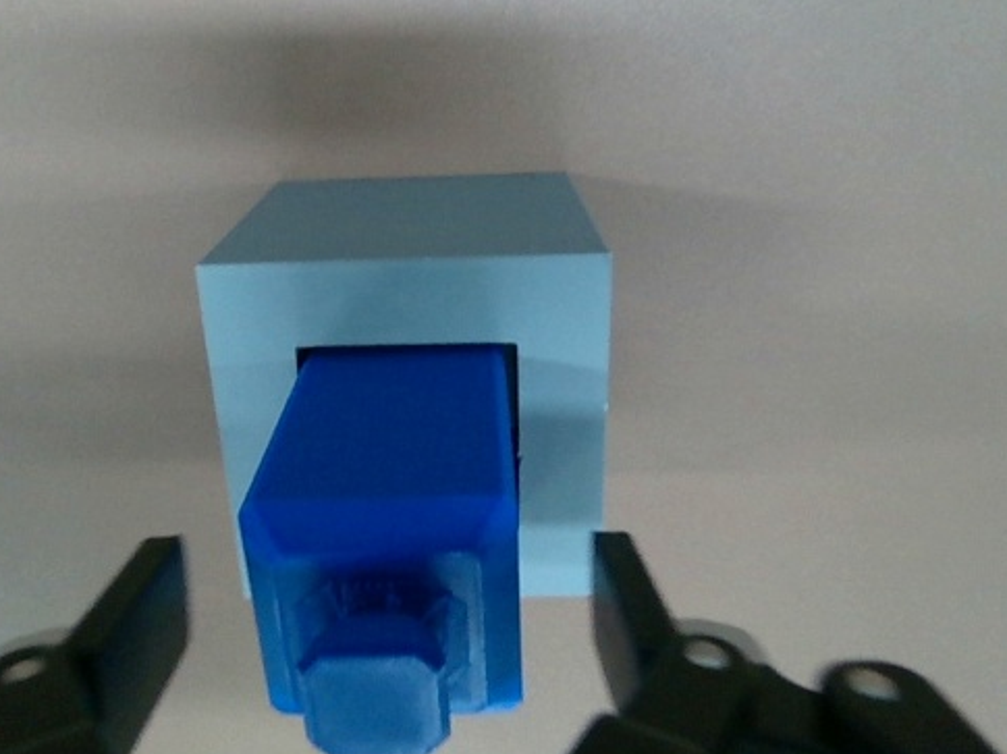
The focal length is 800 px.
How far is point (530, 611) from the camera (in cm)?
29.9
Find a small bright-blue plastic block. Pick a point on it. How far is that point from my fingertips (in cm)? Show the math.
Where the fingertips would meet: pixel (394, 538), depth ≈ 15.5 cm
Small bright-blue plastic block: pixel (378, 520), depth ≈ 12.7 cm
Ahead = object depth - fingertip depth = 12.7 - 15.5 = -2.8 cm
Right of the fingertips ≈ -0.1 cm
Down from the fingertips ≈ -1.2 cm
Distance = sqrt(ahead^2 + right^2 + down^2) = sqrt((-2.8)^2 + (-0.1)^2 + (-1.2)^2) = 3.0 cm
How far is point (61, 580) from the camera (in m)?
0.300
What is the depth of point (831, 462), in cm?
27.5
